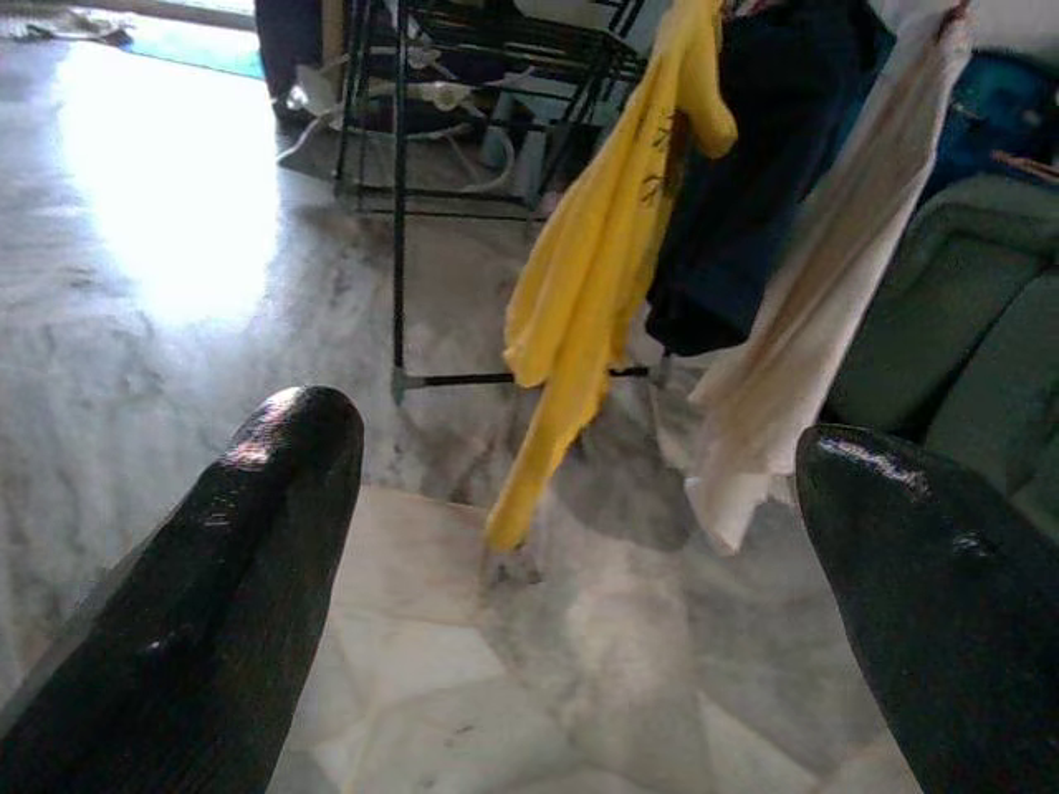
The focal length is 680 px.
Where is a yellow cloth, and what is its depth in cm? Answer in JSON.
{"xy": [586, 277], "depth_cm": 54.3}
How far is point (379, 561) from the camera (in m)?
0.93
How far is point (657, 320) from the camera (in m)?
0.63
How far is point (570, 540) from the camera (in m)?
1.04
